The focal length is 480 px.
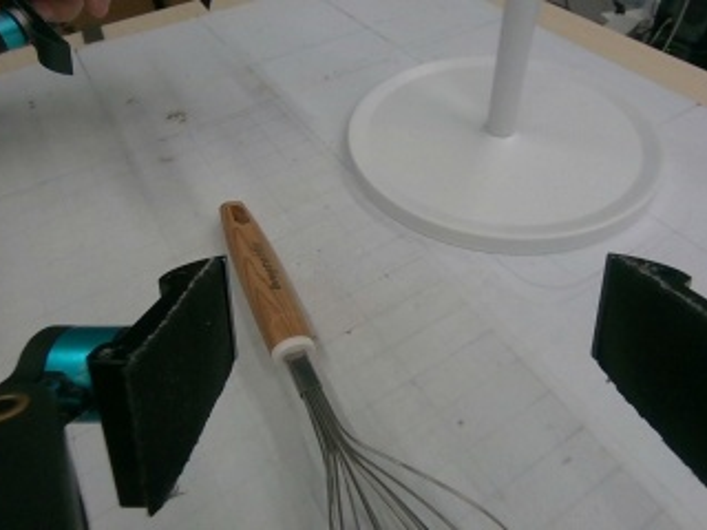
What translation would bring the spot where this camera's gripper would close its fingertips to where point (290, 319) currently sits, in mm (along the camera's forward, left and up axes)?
(105, 40, -18)

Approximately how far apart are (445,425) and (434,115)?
224 millimetres

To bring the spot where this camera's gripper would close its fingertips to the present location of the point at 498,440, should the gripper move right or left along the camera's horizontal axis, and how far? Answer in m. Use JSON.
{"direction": "right", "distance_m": 0.049}

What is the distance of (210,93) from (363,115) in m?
0.141

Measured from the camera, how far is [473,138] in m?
0.323

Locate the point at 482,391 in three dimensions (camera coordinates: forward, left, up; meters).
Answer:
(0.214, -0.058, -0.057)

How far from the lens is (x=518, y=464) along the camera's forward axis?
0.193 meters

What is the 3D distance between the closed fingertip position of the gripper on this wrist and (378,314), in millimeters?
135

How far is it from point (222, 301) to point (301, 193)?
0.221 m

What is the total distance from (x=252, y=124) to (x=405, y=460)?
10.68 inches

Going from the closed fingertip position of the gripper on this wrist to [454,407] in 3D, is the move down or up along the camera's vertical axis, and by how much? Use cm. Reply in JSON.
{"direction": "down", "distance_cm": 5.6}

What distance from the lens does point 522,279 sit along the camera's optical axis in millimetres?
255

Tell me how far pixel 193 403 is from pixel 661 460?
194 millimetres

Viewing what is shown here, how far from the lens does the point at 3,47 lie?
0.761ft

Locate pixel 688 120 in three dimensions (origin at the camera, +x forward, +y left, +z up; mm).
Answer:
(340, -243, 105)

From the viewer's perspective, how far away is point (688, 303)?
0.247 feet

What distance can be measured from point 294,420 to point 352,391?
0.028 m

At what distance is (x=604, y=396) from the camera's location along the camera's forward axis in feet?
0.686

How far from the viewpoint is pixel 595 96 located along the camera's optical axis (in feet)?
1.142

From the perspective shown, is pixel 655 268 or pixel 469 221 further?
pixel 469 221

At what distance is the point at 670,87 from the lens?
0.373 meters

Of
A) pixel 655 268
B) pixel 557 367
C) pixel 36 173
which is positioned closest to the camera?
pixel 655 268

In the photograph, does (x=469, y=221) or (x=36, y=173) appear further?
(x=36, y=173)

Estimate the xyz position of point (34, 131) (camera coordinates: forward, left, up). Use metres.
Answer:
(0.378, 0.249, 0.105)

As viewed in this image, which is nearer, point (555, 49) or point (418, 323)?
point (418, 323)

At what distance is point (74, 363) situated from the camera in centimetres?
7.2

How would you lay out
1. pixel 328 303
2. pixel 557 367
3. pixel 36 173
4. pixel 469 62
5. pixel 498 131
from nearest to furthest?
pixel 557 367 → pixel 328 303 → pixel 498 131 → pixel 36 173 → pixel 469 62
